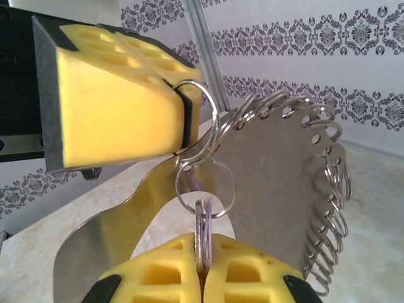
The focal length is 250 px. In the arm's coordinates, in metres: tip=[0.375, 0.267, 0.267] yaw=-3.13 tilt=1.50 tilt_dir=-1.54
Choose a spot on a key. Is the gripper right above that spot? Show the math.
Key: pixel (199, 237)
Where the gripper would land: (203, 247)
Offset right in the picture ≈ 0.004 m
Offset up in the picture ≈ -0.012 m (as if seen from straight overhead; perspective puts the point's pixel above the landing spot)
Picture right, in the arm's axes = (cos(yaw), sin(yaw)) = (cos(-3.13), sin(-3.13)) = (-1.000, -0.012)
Picture up, in the arm's axes = (-sin(yaw), cos(yaw)) = (0.012, -1.000)
Move = offset right * picture right + offset up * picture up = 0.004 * (-1.000, -0.012) + (-0.012) * (0.012, -1.000) = (-0.004, 0.012) m
New position = tip + move = (0.375, 0.267) + (-0.004, 0.012) = (0.371, 0.279) m
Distance to move = sqrt((-0.004)^2 + 0.012^2) = 0.013 m
Lined up (within 0.02 m)? 0.013 < 0.02, so yes
